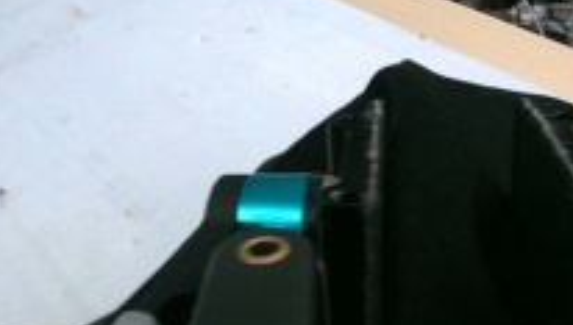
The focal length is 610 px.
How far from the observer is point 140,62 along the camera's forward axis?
0.410 m

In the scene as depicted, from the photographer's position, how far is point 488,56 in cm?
36.9

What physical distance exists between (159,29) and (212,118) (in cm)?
11.0

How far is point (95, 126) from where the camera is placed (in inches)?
14.60

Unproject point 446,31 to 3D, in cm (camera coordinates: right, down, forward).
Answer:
(10.8, -8.9, 39.4)

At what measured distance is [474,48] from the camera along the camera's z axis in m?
0.378

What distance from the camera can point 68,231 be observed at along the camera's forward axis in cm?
31.8

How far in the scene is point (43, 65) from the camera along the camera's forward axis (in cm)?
42.3

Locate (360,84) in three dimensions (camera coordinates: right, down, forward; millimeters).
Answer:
(45, -47, 362)

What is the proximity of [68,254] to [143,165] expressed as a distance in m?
0.059

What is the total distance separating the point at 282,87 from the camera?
1.217 feet

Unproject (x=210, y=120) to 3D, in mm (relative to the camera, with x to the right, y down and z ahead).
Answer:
(-42, -24, 359)

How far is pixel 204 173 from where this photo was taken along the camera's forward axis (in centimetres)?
33.0

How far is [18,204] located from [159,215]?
76mm

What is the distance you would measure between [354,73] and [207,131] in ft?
0.312

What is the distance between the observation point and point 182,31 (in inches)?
16.92

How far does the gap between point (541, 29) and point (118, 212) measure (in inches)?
53.45
